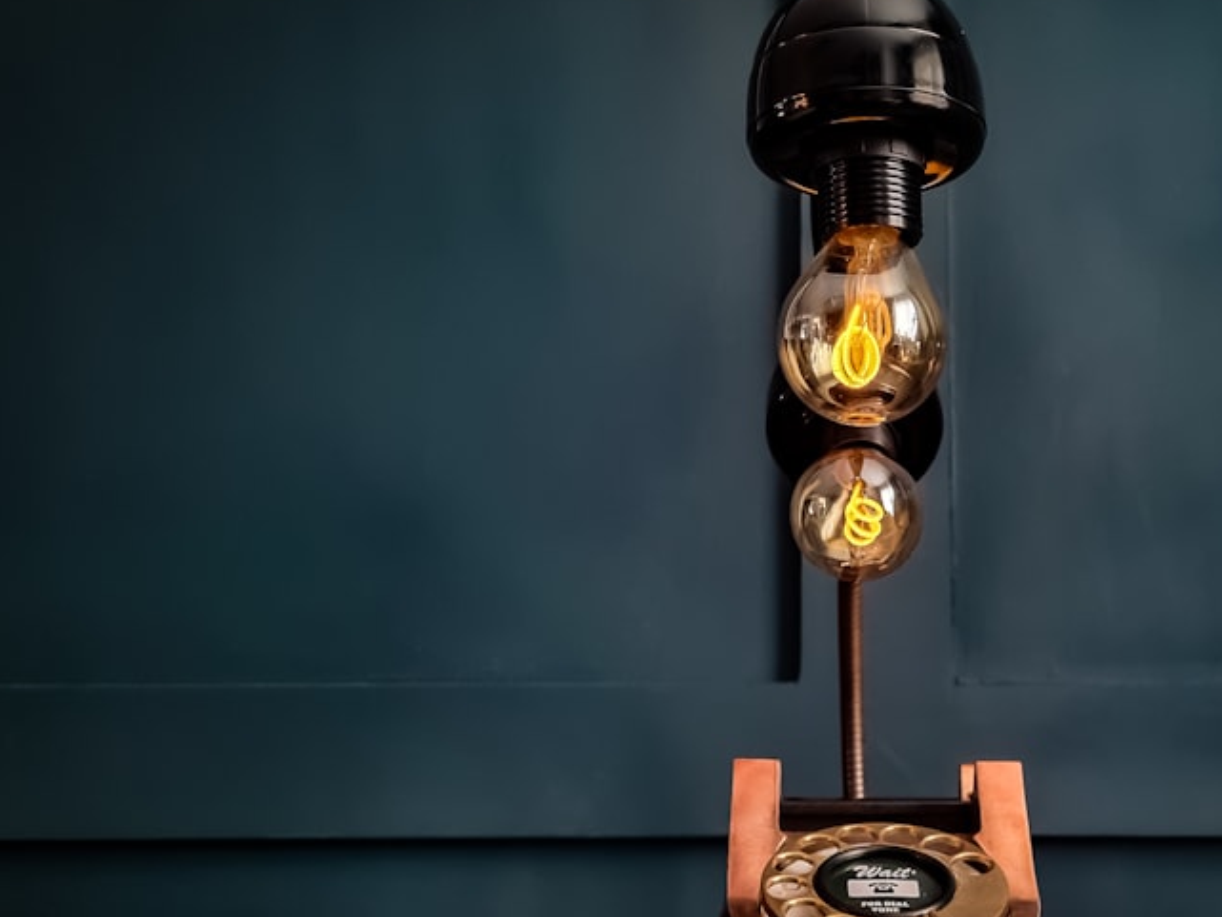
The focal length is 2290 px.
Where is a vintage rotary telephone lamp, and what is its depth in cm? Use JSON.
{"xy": [860, 891], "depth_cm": 68.3}
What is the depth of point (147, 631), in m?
0.932
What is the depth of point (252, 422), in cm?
94.0
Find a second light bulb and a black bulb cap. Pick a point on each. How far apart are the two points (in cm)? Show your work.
Second light bulb: pixel (856, 513), depth ≈ 73.2 cm
Black bulb cap: pixel (864, 81), depth ≈ 68.8 cm
Difference in the image plane ≈ 12.8 cm
Depth difference = 73.2 - 68.8 = 4.4 cm
Total distance = √(difference in the image plane² + depth difference²) = √(12.8² + 4.4²) = 13.5 cm
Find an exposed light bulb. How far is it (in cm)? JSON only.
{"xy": [862, 328], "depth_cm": 70.3}
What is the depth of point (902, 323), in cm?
70.3
